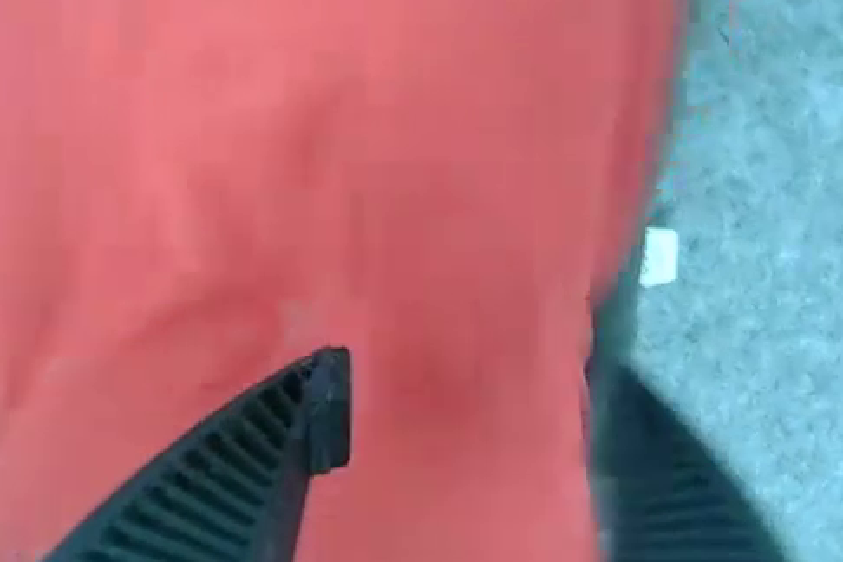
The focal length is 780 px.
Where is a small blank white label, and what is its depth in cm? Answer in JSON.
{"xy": [660, 254], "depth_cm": 23.4}
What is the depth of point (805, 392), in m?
0.25
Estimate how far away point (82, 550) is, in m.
0.08
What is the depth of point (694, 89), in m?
0.23
